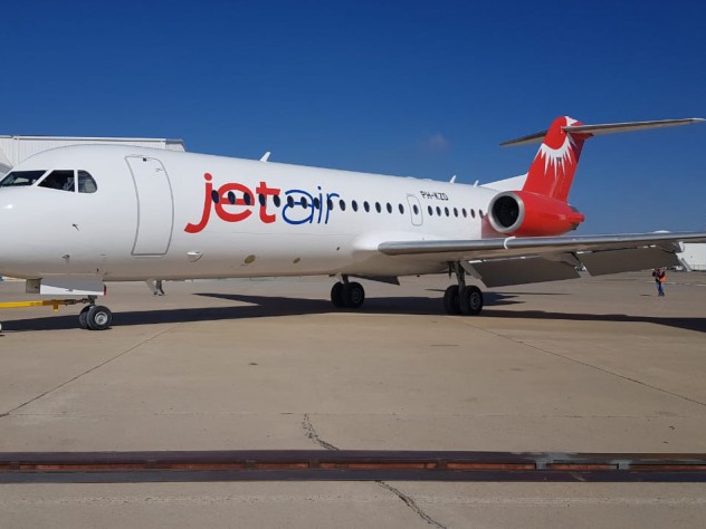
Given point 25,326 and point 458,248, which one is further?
point 458,248

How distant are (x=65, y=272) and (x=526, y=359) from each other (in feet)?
23.0

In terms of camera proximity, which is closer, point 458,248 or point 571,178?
point 458,248

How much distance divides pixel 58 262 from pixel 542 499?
28.2ft

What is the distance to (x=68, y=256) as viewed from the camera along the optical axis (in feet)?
33.6

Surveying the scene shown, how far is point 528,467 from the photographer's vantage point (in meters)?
4.27

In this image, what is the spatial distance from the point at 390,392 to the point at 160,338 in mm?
5105

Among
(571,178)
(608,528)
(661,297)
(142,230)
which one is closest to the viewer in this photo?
(608,528)

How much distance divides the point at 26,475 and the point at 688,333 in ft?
37.4

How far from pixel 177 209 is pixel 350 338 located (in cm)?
365

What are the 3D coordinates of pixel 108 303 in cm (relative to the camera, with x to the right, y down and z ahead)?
(-694, 110, 1912)

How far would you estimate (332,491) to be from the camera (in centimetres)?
376

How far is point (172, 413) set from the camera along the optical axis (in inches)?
214

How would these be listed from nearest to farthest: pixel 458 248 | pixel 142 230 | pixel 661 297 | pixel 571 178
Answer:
pixel 142 230
pixel 458 248
pixel 571 178
pixel 661 297

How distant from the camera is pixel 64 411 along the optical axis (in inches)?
214

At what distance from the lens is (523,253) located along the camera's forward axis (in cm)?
1480

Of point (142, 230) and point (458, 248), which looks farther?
point (458, 248)

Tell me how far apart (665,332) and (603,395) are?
6.67 m

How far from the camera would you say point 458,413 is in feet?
18.5

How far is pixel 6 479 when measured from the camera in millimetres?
3840

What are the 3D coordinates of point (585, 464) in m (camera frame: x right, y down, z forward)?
(1.45, 1.25, 4.29)

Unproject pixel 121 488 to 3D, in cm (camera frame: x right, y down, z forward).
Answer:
(-128, 124, 372)

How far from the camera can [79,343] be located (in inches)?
378
